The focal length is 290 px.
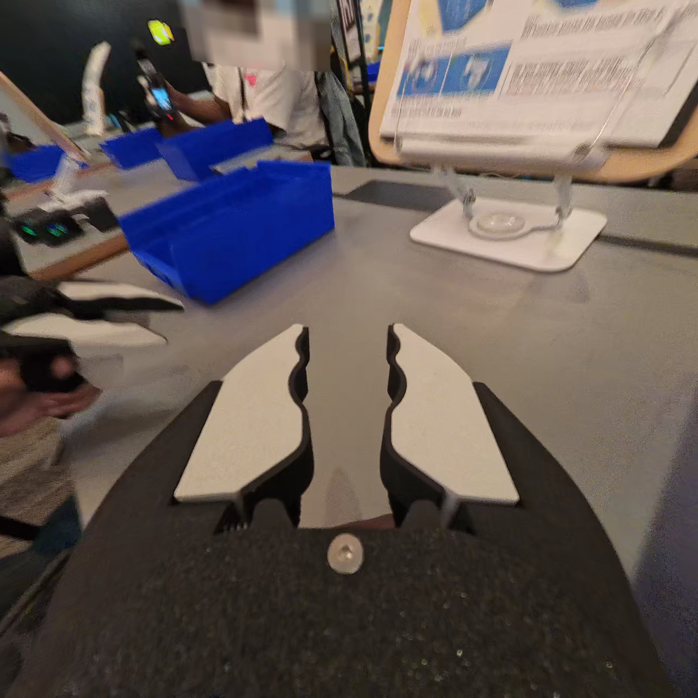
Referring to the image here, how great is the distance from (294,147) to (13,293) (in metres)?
1.27

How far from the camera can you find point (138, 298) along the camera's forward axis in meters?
0.26

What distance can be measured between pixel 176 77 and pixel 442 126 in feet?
13.60

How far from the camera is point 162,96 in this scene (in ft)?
3.28

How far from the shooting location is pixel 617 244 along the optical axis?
0.36m

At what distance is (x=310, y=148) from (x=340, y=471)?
1.33 metres

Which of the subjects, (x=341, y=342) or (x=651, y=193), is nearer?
(x=341, y=342)

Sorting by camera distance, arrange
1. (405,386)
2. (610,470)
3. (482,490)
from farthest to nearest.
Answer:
1. (610,470)
2. (405,386)
3. (482,490)

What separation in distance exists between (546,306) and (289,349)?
309 mm

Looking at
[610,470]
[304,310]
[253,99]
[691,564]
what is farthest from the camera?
[253,99]

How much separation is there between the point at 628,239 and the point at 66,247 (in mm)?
1015

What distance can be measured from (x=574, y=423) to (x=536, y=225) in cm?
31.2

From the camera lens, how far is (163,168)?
3.837ft

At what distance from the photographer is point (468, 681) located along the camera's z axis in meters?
0.04

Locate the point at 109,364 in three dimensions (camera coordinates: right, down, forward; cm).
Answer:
(-18.7, 1.2, 23.1)

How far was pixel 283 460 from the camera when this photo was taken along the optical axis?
0.224ft

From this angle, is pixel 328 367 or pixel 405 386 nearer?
pixel 405 386

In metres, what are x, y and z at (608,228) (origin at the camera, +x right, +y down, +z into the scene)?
(0.341, -0.158, 0.388)

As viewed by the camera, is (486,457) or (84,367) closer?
(486,457)

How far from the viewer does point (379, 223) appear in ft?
1.72

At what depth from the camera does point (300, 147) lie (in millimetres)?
1232

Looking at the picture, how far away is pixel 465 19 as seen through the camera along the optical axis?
0.980ft

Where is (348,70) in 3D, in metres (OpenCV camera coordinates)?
(-0.004, -1.112, 1.185)
